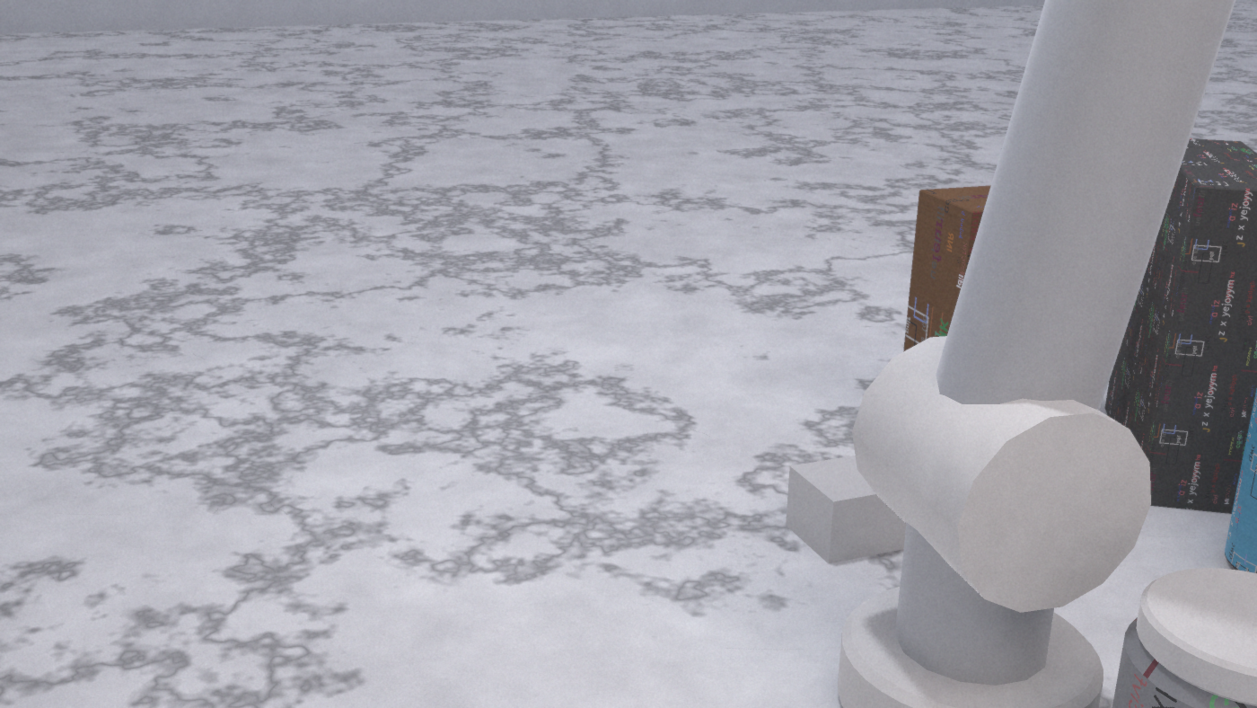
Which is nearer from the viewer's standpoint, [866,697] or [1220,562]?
[866,697]

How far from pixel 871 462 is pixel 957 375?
0.217 feet

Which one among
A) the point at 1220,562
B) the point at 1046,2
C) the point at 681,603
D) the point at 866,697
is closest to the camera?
the point at 1046,2

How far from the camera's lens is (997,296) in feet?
1.74

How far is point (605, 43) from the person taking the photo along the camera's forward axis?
3084 mm

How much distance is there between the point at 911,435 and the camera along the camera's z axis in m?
0.56

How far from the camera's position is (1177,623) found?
487mm

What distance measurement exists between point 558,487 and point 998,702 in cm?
34.4

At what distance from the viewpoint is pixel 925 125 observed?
6.954ft

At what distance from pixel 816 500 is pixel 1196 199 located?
0.925ft

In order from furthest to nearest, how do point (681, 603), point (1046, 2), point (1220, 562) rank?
point (1220, 562) → point (681, 603) → point (1046, 2)

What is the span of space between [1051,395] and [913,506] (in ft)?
0.25

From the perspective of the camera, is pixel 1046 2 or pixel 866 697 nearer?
pixel 1046 2

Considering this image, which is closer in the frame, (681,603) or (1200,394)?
(681,603)

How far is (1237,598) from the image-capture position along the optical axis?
0.51 m

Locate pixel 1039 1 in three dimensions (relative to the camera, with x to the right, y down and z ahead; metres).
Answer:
(1.368, -1.173, 4.341)

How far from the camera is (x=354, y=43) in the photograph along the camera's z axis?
9.786 ft

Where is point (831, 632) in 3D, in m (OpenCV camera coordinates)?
(0.105, 0.145, 0.676)

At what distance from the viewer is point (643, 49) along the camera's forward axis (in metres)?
2.98

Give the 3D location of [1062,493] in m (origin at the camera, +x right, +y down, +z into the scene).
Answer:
(0.176, 0.057, 0.529)

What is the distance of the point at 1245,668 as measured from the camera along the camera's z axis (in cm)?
46.1

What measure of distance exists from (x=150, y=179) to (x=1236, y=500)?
1.33 metres

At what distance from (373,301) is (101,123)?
3.366 feet
